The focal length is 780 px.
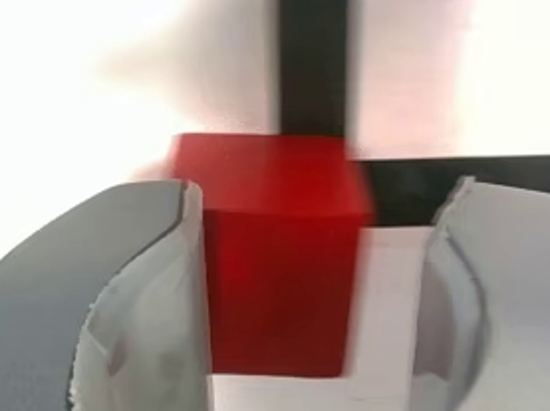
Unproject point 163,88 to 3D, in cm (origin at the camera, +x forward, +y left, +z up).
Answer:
(17.9, 2.6, 2.7)

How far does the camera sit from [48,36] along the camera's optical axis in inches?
6.81

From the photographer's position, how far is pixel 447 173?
0.623ft

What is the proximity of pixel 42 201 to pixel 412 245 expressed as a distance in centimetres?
9.3

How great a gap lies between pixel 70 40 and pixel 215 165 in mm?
45

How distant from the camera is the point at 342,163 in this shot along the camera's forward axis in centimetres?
16.6

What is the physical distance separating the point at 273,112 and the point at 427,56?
0.036 m

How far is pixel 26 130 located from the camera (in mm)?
183

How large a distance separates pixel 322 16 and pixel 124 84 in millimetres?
47

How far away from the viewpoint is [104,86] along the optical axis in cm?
17.8

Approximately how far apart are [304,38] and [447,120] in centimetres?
3.8

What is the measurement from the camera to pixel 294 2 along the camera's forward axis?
0.171 metres

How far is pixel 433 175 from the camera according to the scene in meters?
0.190

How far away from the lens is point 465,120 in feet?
0.603

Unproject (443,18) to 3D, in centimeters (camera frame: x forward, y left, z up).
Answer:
(17.4, -3.6, 4.0)

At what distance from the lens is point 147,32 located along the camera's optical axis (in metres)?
0.173

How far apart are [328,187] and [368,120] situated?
0.037 m

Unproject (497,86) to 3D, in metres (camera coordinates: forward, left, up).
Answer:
(0.181, -0.049, 0.026)
